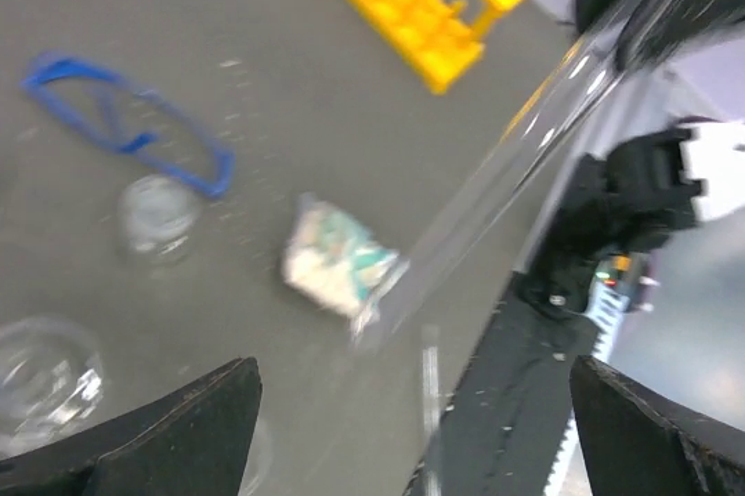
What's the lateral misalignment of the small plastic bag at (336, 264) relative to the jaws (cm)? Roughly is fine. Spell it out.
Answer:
left six centimetres
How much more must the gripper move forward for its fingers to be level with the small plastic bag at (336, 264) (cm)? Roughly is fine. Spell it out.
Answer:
twenty centimetres
